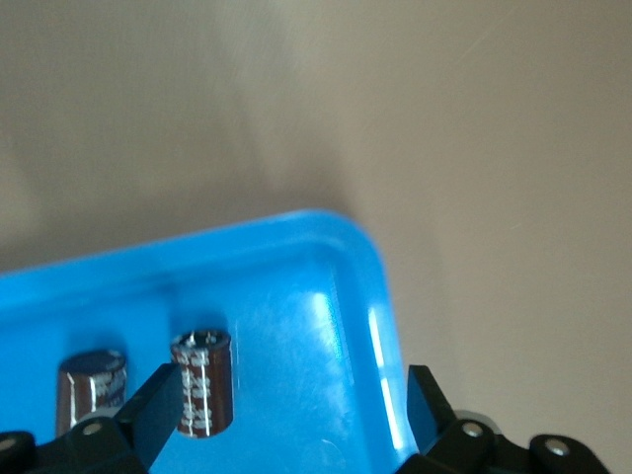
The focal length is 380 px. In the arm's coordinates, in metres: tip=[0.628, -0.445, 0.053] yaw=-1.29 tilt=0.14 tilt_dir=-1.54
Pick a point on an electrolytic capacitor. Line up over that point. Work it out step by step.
Electrolytic capacitor: pixel (201, 383)
Spot straight below the gripper: (288, 342)
Offset right in the image ~ -0.043 m
Offset up in the image ~ -0.004 m
Image right, in the arm's axes = (cos(yaw), sin(yaw)) = (cos(-1.29), sin(-1.29)) = (0.277, -0.961)
Image up, in the arm's axes = (-sin(yaw), cos(yaw)) = (0.961, 0.277)
Move = offset right * image right + offset up * image up = -0.043 * (0.277, -0.961) + (-0.004) * (0.961, 0.277) = (-0.016, 0.040) m
Goal = tip + move = (0.628, -0.445) + (-0.016, 0.040) = (0.612, -0.405) m
Distance to move = sqrt((-0.016)**2 + 0.040**2) = 0.043 m
Lined up to begin with (within 0.02 m)? 0.043 >= 0.02, so no
